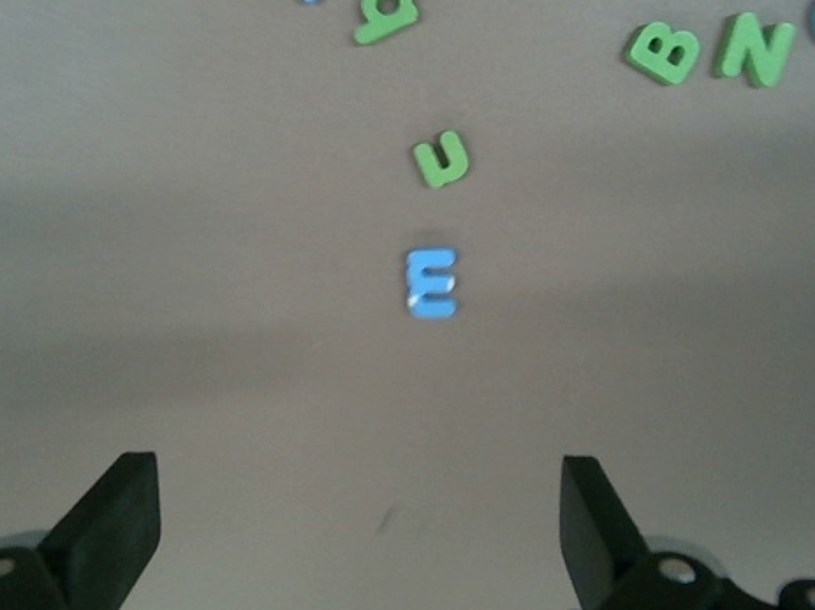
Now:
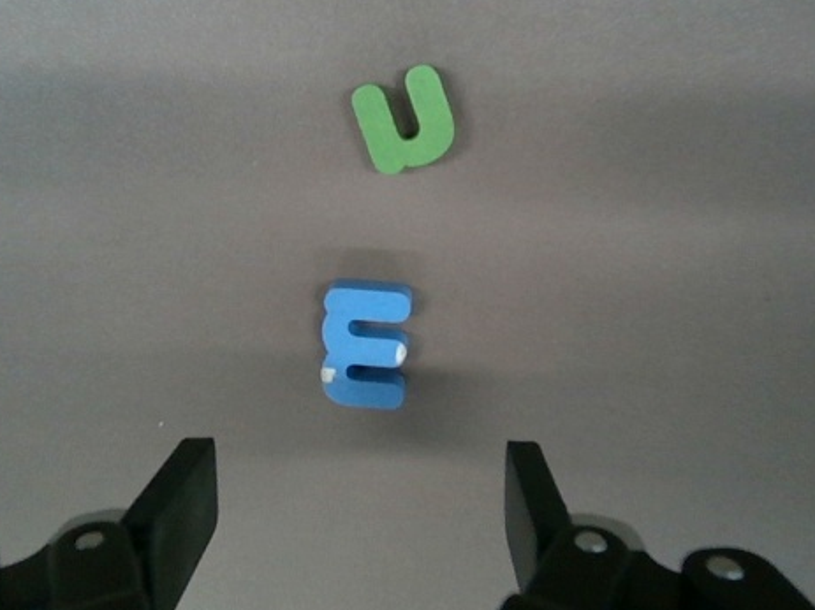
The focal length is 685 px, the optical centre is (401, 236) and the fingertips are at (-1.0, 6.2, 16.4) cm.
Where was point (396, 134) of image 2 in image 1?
[438, 167]
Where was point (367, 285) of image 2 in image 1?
[429, 249]
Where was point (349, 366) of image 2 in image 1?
[423, 295]
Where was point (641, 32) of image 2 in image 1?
[556, 102]
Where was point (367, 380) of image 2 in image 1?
[433, 301]
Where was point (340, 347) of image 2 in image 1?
[417, 283]
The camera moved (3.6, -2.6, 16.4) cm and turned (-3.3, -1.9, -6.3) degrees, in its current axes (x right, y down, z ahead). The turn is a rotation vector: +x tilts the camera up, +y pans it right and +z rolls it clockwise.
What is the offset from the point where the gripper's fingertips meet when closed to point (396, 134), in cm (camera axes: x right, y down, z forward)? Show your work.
In image 1: (438, 167)
Lens distortion: small
With the camera's turn undone = (438, 167) rotated by (3.3, 1.9, 6.3) degrees = (471, 133)
Shift in x = 471 - 396 = 75 px
Pixels from centre = 471 - 401 = 70 px
Depth = (focal length · move right - pixels from centre · move ahead) / shift = (685 · 3.6 - 70 · 16.4) / 75 = (2466 - 1148) / 75 = 1318 / 75 = 17.6 cm
Right of the camera = (x - centre x) · depth / focal length = (396 - 401) · 17.6 / 685 = -0.1 cm
Down from the camera = (y - centre y) · depth / focal length = (134 - 236) · 17.6 / 685 = -2.6 cm
Offset = (right, down, depth) - fingertips = (-0.1, -2.6, 17.6) - (-1.0, 6.2, 16.4) = (0.9, -8.8, 1.2) cm
Would closing now pinch that exact spot? no
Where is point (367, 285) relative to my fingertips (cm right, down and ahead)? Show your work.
In image 1: (429, 249)
Lens distortion: small
With the camera's turn undone = (429, 249) rotated by (3.3, 1.9, 6.3) degrees = (452, 214)
Shift in x = 452 - 367 = 85 px
Pixels from centre = 452 - 401 = 51 px
Depth = (focal length · move right - pixels from centre · move ahead) / shift = (685 · 3.6 - 51 · 16.4) / 85 = (2466 - 836.4) / 85 = 1629.6 / 85 = 19.2 cm
Right of the camera = (x - centre x) · depth / focal length = (367 - 401) · 19.2 / 685 = -1.0 cm
Down from the camera = (y - centre y) · depth / focal length = (285 - 236) · 19.2 / 685 = 1.4 cm
Offset = (right, down, depth) - fingertips = (-1.0, 1.4, 19.2) - (-1.0, 6.2, 16.4) = (0.0, -4.8, 2.8) cm
Would closing now pinch that exact spot? no
